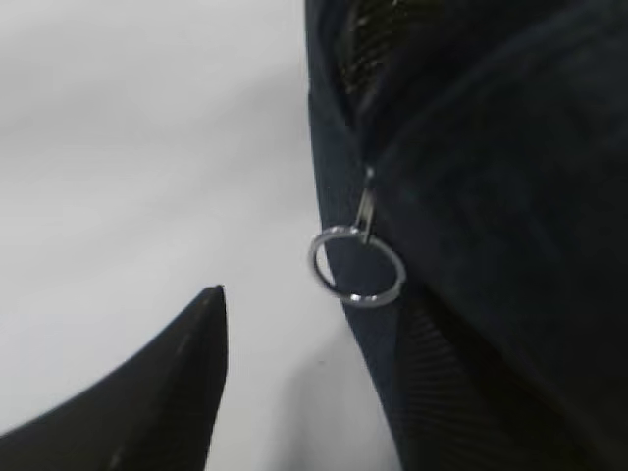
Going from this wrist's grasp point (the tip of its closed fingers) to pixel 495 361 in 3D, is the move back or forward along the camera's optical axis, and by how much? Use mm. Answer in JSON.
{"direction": "back", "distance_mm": 38}

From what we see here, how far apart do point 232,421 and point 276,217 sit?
0.355 ft

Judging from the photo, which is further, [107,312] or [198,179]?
[198,179]

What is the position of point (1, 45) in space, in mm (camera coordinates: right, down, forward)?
(-290, -158, 446)

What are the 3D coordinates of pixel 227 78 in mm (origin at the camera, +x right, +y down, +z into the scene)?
(-68, -107, 369)

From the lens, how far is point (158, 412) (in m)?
0.071

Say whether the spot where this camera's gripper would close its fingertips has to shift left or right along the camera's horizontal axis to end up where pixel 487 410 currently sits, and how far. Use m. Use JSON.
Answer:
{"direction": "right", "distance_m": 0.026}

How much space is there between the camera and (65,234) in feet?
0.864

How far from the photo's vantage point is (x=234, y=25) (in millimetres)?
436

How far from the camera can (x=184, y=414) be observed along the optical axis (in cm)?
8.5

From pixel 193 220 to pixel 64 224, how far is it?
0.073 meters

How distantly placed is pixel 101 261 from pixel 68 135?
12.9 cm

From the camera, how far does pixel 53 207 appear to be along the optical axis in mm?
279

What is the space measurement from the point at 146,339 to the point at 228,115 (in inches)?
6.83

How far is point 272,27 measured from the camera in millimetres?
423

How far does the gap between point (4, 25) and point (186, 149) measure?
0.321 meters

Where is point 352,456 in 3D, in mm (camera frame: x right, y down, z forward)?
(13, 84, 171)

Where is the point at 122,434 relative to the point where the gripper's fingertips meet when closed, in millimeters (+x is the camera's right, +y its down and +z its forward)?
(-24, 3, -58)

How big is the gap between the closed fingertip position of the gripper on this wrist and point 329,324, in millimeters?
91

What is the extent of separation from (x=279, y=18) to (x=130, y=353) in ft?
1.097

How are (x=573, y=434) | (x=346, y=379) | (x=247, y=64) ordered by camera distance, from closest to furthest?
(x=573, y=434) → (x=346, y=379) → (x=247, y=64)

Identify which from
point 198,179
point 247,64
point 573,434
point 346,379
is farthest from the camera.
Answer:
point 247,64

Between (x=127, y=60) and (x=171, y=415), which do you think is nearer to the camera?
(x=171, y=415)

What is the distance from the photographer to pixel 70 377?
20.2cm

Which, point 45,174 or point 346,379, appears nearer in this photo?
point 346,379

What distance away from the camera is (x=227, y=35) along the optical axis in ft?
1.378

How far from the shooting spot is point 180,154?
30.6 cm
